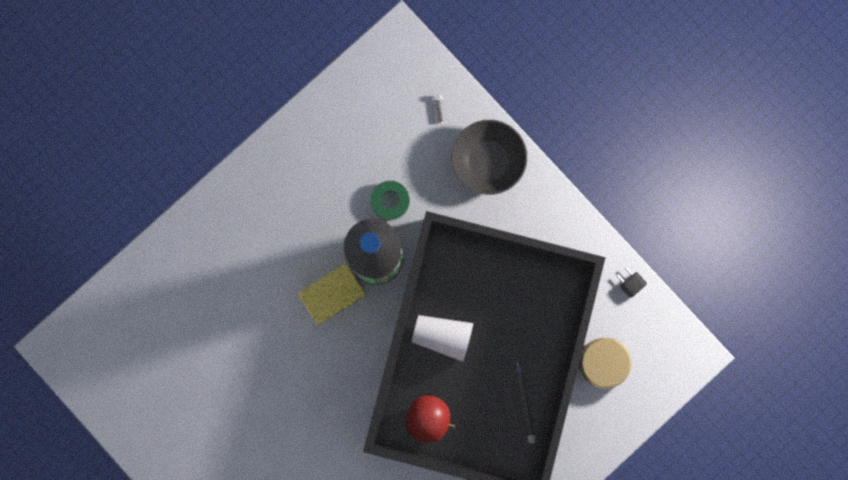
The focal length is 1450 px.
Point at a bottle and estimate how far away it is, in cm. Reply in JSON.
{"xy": [374, 251], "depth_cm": 214.4}
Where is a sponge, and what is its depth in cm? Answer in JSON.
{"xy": [332, 294], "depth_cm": 241.4}
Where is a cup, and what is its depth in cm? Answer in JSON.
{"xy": [443, 336], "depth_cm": 237.6}
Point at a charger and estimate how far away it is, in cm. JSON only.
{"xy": [632, 284], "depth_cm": 242.1}
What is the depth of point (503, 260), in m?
2.45
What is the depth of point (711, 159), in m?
3.31
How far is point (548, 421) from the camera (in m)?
2.42
